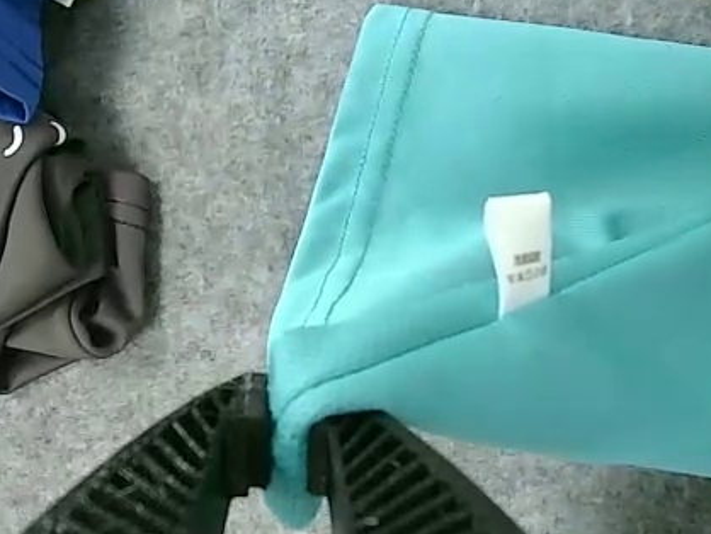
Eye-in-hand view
Operator: Estimate, in the real 3D scene, the distance from the surface at (322,45) to the dark printed shirt near (2,221). In centimetres, please.
Robot: Approximately 12 centimeters.
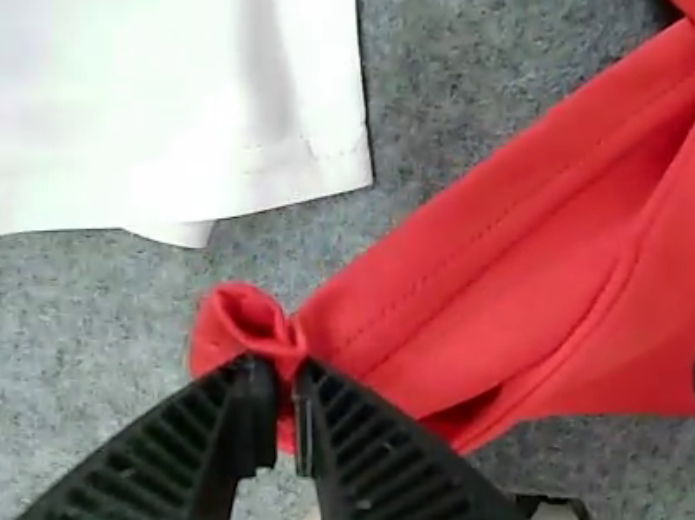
Operator: Estimate, in the real 3D scene, the distance from the white shirt near (118,21) to the red shirt near (586,229). In centimetres, please.
Robot: Approximately 12 centimeters.
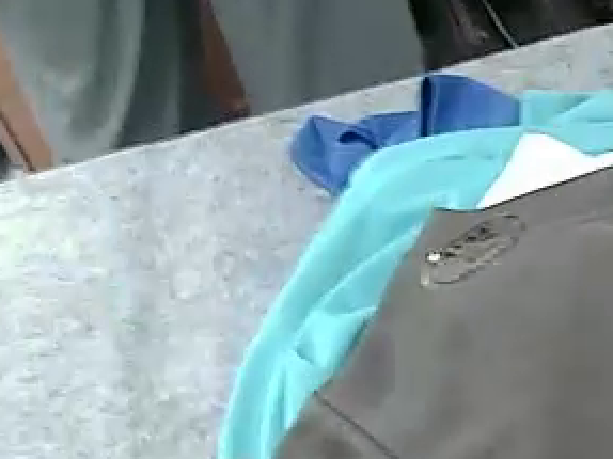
Operator: Estimate, in the real 3D scene, the distance from the royal blue shirt near (396,120) to the surface at (82,363). In centimetres, please.
Robot: Approximately 18 centimeters.
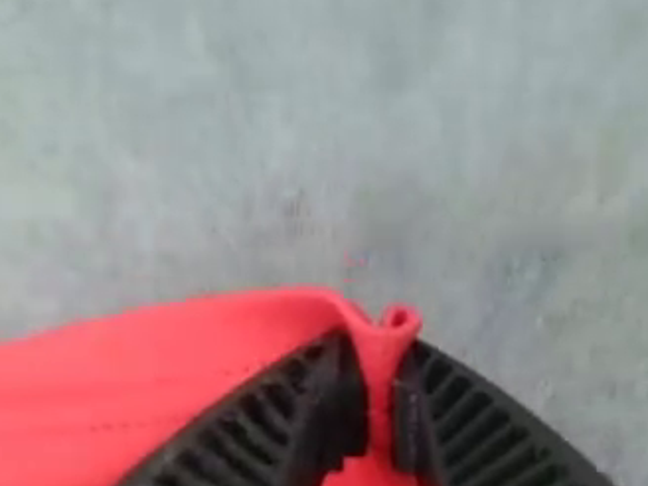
Operator: Estimate, in the real 3D scene, the distance from the surface at (558,14) to the surface at (390,2). In centimetres, please.
Robot: Approximately 5 centimeters.
